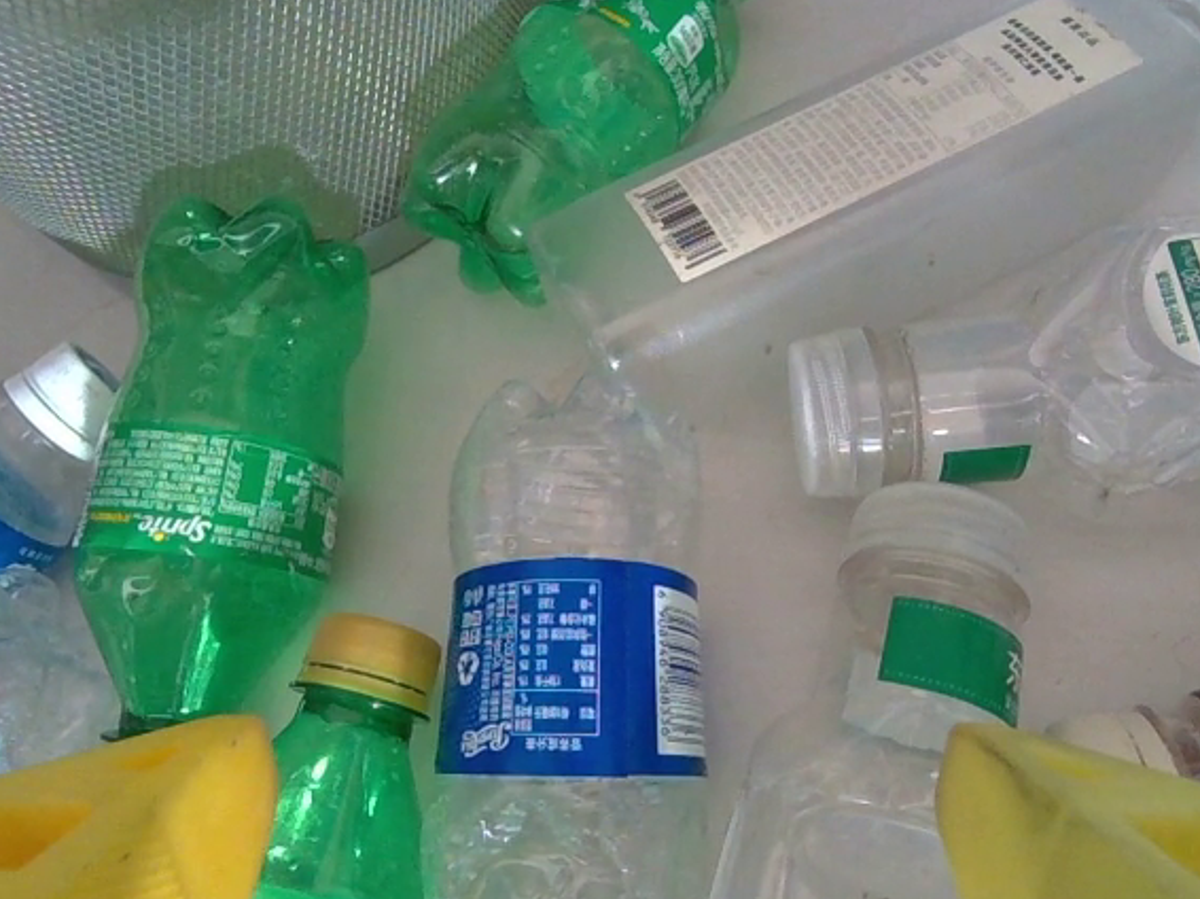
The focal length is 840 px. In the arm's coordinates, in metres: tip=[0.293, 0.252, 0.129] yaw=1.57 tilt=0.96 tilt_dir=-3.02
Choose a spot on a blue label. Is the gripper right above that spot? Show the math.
Blue label: pixel (573, 654)
Spot straight below the gripper: (669, 816)
Gap right in the image ≈ -0.017 m
Gap up in the image ≈ 0.028 m
Image right, in the arm's axes = (cos(yaw), sin(yaw)) = (cos(1.57), sin(1.57)) = (0.001, 1.000)
Image up, in the arm's axes = (-sin(yaw), cos(yaw)) = (-1.000, 0.001)
Move = gap right · image right + gap up · image up = -0.017 · (0.001, 1.000) + 0.028 · (-1.000, 0.001) = (-0.028, -0.017) m
Target = tip + move = (0.293, 0.252) + (-0.028, -0.017) = (0.265, 0.235) m
Distance to move = √((-0.028)² + (-0.017)²) = 0.033 m
Lined up (within 0.02 m)? 0.033 ≥ 0.02, so no
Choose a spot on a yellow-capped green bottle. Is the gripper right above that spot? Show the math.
Yellow-capped green bottle: pixel (206, 539)
Spot straight below the gripper: (669, 816)
Gap right in the image ≈ -0.105 m
Gap up in the image ≈ 0.059 m
Image right, in the arm's axes = (cos(yaw), sin(yaw)) = (cos(1.57), sin(1.57)) = (0.001, 1.000)
Image up, in the arm's axes = (-sin(yaw), cos(yaw)) = (-1.000, 0.001)
Move = gap right · image right + gap up · image up = -0.105 · (0.001, 1.000) + 0.059 · (-1.000, 0.001) = (-0.059, -0.105) m
Target = tip + move = (0.293, 0.252) + (-0.059, -0.105) = (0.234, 0.147) m
Distance to move = √((-0.059)² + (-0.105)²) = 0.120 m
Lined up (within 0.02 m)? 0.120 ≥ 0.02, so no
